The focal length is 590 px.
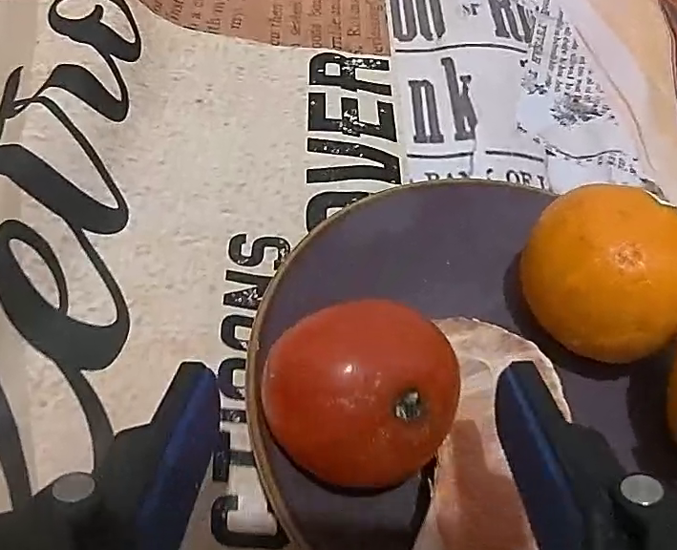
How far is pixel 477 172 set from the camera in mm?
252

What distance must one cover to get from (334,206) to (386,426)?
0.398ft

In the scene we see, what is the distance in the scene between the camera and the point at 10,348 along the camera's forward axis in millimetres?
168

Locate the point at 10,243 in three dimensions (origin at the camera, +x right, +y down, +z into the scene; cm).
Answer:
(-11.2, -0.9, 17.8)

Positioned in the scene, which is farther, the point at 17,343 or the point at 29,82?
the point at 29,82

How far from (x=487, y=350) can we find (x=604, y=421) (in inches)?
2.23

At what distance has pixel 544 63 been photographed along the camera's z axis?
297 millimetres

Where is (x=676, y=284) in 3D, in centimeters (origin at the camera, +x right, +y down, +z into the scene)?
(10.9, 0.5, 16.9)

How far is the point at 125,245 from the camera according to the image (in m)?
0.20

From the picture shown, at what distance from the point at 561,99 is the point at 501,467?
214 millimetres

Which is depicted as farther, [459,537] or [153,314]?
[153,314]

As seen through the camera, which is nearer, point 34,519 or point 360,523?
point 34,519

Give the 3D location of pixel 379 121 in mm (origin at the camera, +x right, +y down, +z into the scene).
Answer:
(19, -71, 266)

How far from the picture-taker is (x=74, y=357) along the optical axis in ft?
0.57

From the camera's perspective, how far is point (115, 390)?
0.17m

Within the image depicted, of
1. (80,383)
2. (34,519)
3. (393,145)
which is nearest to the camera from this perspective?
(34,519)

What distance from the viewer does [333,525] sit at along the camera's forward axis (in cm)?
13.5

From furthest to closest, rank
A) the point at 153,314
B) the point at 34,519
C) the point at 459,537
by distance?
the point at 153,314 → the point at 459,537 → the point at 34,519

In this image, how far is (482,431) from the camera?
15.1 centimetres

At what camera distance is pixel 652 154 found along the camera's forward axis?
0.27 meters

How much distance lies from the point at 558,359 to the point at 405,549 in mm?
95

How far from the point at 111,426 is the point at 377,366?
0.09m
